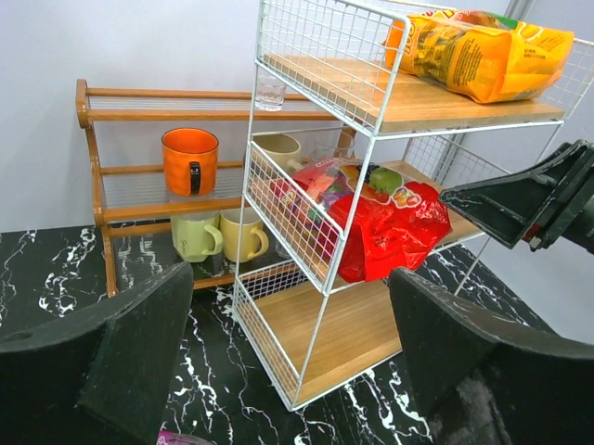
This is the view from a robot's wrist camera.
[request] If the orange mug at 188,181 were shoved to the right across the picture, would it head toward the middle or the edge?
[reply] The middle
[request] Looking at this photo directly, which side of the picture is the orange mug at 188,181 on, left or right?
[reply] Left
